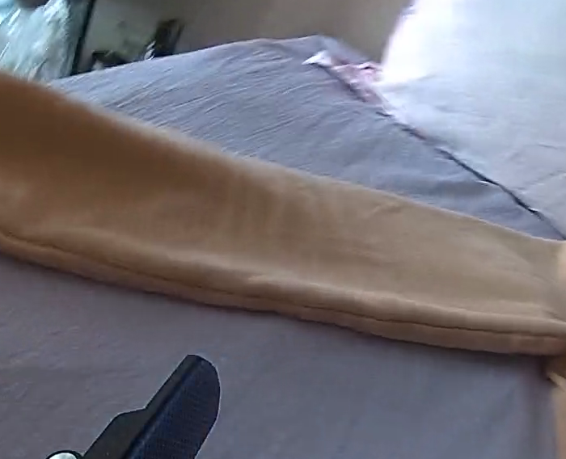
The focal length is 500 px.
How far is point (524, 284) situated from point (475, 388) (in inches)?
2.72

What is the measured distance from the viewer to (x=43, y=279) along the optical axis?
145 millimetres

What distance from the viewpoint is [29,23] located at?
49.3cm

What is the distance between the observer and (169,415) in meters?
0.091

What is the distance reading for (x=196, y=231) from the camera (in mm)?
176

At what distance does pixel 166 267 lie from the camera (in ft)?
0.519

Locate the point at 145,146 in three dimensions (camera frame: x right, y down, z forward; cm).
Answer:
(-5.4, -3.1, 18.6)

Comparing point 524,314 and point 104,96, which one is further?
point 104,96

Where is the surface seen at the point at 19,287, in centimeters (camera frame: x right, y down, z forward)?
(-8.3, 1.7, 13.9)

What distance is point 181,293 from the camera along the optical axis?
161mm

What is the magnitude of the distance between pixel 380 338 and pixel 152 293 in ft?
0.279

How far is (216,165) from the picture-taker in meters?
0.198

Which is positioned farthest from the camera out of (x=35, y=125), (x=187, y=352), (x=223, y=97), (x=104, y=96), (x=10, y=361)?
(x=223, y=97)

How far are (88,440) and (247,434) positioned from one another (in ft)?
0.146

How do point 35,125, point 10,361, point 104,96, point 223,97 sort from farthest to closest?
point 223,97 → point 104,96 → point 35,125 → point 10,361

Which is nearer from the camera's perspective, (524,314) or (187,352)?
(187,352)

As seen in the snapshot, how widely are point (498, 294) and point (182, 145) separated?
0.148 meters

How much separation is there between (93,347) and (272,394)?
0.180 ft

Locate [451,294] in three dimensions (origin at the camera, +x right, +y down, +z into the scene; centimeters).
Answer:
(6.7, 2.7, 19.3)

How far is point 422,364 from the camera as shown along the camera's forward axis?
18.0 centimetres

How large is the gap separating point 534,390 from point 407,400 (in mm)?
66

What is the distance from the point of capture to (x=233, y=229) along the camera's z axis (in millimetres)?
185

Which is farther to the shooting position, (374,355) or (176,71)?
(176,71)
